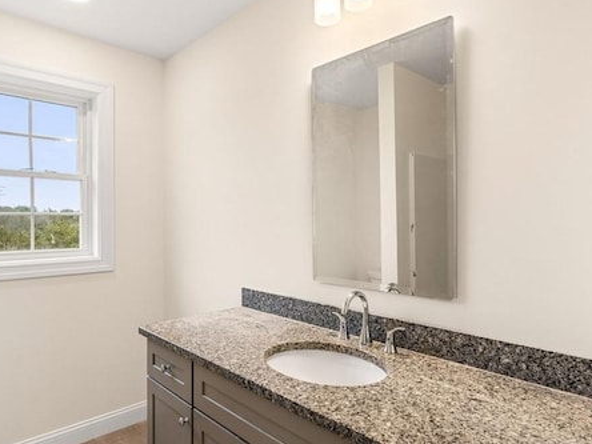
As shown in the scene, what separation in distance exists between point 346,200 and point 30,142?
1.98 metres

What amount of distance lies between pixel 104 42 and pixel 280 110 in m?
1.38

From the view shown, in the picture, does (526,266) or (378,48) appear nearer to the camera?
(526,266)

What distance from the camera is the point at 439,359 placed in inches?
53.5

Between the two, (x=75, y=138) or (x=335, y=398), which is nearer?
(x=335, y=398)

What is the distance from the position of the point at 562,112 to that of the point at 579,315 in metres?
0.57

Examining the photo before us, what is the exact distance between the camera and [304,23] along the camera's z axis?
185cm

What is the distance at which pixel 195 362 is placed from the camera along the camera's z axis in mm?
1392

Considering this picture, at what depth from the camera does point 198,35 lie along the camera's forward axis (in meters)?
2.43

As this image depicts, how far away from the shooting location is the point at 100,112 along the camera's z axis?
8.16 feet

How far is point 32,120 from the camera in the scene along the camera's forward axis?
7.77 feet

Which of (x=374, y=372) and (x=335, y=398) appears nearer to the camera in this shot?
(x=335, y=398)

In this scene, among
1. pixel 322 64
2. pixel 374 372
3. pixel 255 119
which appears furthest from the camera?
pixel 255 119

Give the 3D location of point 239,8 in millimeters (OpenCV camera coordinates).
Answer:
(-309, -1147, 2144)

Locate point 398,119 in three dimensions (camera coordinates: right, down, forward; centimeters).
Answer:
(38, -38, 151)

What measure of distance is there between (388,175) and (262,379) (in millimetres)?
872

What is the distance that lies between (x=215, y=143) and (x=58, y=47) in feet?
3.60

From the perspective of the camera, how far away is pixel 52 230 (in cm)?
243

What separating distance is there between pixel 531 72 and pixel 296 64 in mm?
1014

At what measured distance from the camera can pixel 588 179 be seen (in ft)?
3.66

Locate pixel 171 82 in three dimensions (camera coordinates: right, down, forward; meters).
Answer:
(-0.86, -0.96, 2.72)

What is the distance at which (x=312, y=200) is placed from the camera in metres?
1.81

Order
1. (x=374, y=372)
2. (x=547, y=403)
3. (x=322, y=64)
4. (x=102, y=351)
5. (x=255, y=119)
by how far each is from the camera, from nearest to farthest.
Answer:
1. (x=547, y=403)
2. (x=374, y=372)
3. (x=322, y=64)
4. (x=255, y=119)
5. (x=102, y=351)
